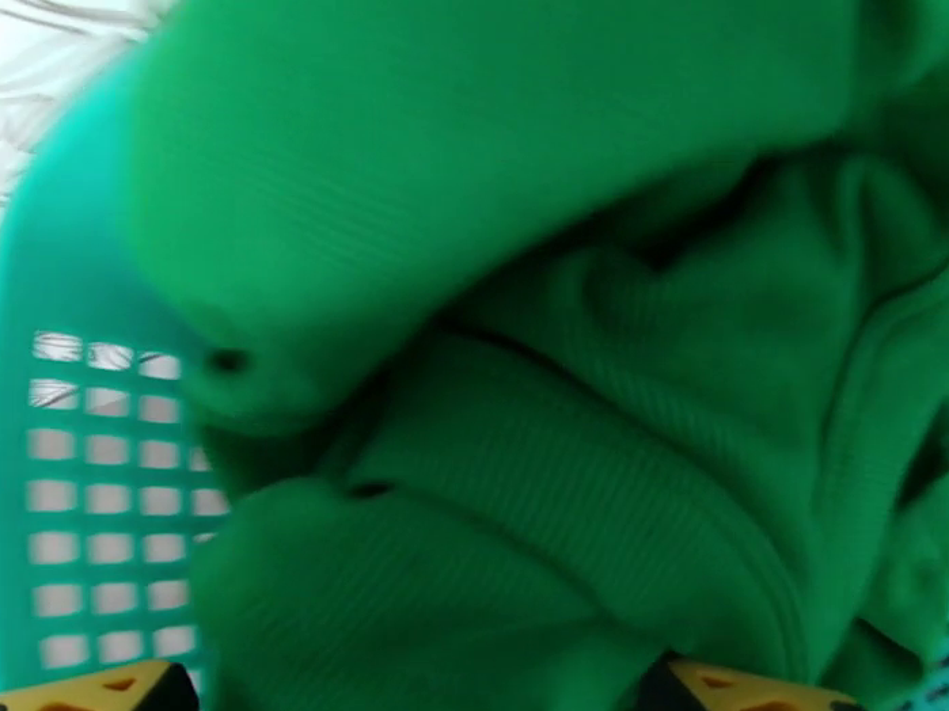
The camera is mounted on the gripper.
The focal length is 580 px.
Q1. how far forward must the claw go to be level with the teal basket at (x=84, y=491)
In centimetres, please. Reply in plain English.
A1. To be level with the teal basket at (x=84, y=491), the gripper must still advance 3.0 cm.

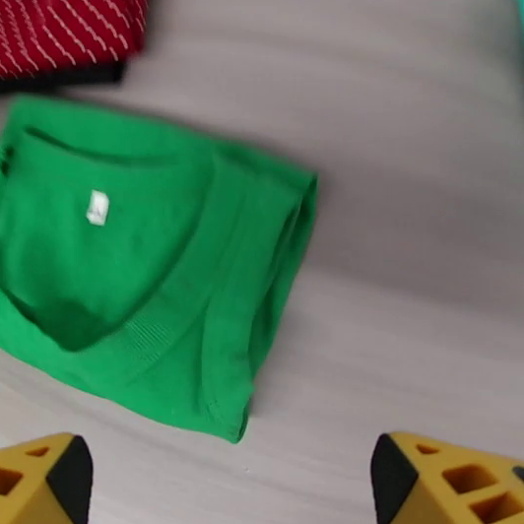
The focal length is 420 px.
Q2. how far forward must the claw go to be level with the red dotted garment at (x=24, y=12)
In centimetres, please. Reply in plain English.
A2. To be level with the red dotted garment at (x=24, y=12), the gripper must still advance 27.3 cm.

